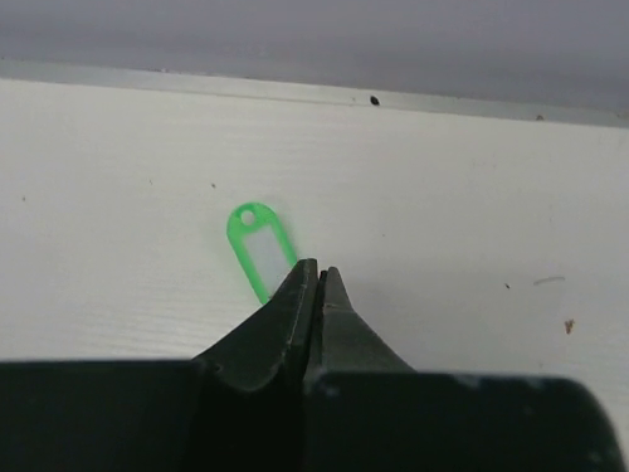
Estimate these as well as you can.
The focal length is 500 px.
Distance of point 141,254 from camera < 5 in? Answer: no
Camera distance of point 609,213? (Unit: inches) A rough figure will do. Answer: Approximately 9 in.
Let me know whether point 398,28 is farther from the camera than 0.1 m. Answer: yes
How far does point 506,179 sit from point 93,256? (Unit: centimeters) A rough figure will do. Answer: Straight line: 19 cm.
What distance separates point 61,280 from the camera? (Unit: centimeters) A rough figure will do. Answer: About 22 cm.
